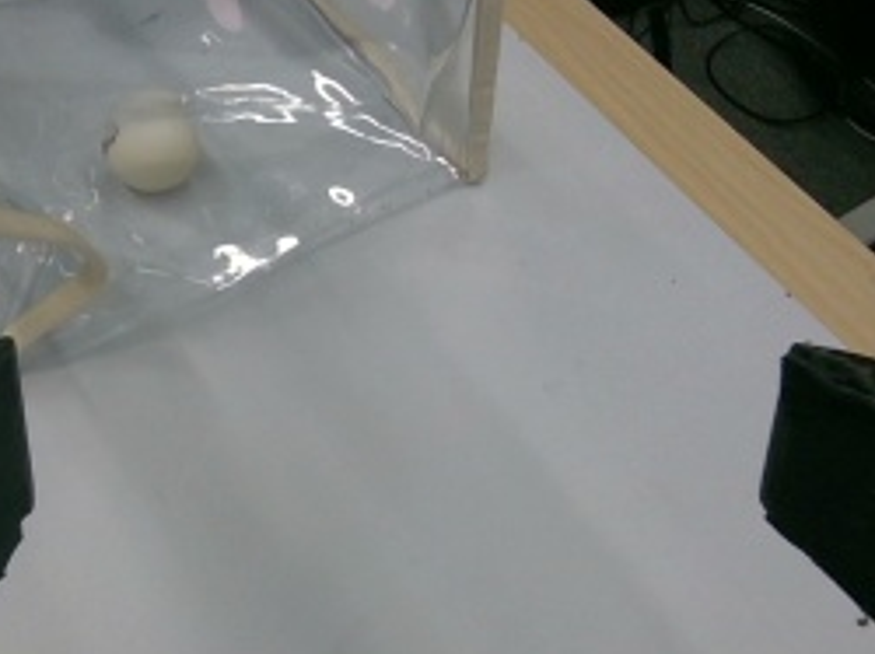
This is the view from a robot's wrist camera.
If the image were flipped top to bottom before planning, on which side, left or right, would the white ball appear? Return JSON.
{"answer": "left"}
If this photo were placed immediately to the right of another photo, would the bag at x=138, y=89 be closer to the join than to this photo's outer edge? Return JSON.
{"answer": "yes"}
